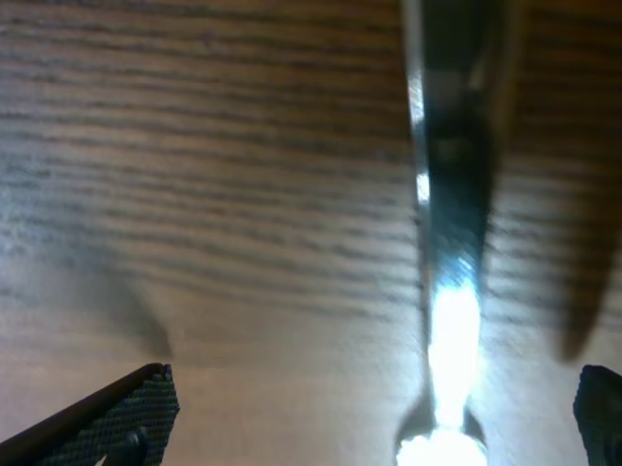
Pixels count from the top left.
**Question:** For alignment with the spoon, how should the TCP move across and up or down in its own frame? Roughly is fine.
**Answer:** 1 centimetre right / 7 centimetres up.

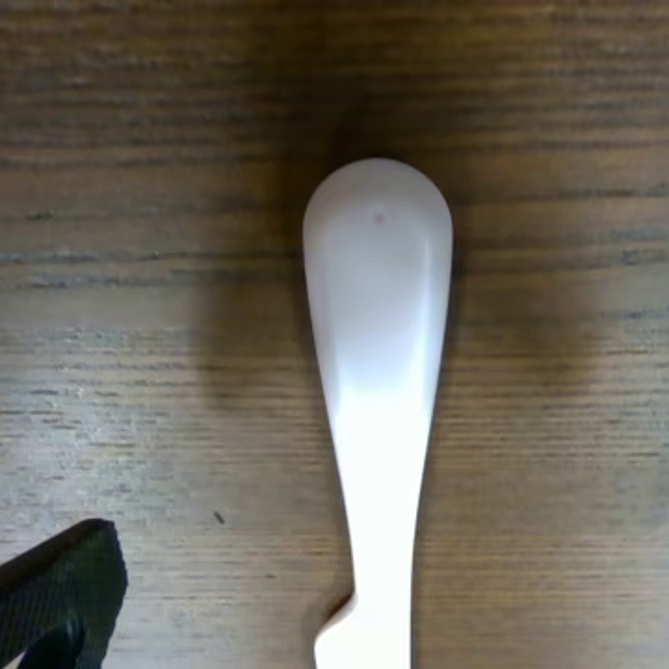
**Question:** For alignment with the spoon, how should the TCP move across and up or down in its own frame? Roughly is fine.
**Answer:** 0 centimetres left / 5 centimetres up.

